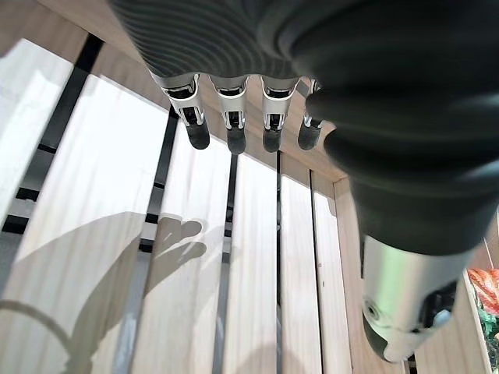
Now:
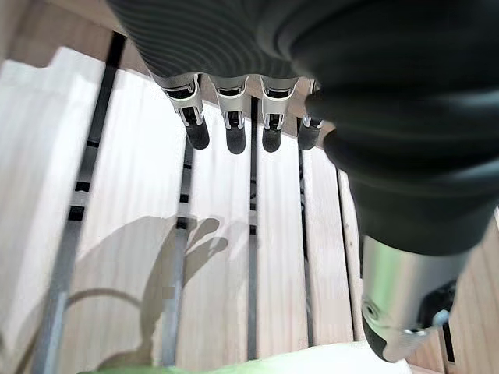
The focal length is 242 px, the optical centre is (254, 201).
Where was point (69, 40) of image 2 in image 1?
[33, 34]
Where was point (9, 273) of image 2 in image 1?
out of view
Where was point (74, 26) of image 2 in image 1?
[44, 21]
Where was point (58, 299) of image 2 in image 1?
out of view
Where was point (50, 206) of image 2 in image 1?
out of view
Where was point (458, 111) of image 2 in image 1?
on the gripper
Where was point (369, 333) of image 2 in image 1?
on the gripper
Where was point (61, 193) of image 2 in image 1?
out of view
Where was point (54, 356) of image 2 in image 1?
out of view
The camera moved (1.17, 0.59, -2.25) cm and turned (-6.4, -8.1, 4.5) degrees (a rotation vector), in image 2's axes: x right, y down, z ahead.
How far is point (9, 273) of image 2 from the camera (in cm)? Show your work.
In image 1: out of view, so can't triangulate
Depth ≈ 16.2 cm
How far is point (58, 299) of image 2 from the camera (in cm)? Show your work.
In image 1: out of view, so can't triangulate
Depth ≈ 17.5 cm
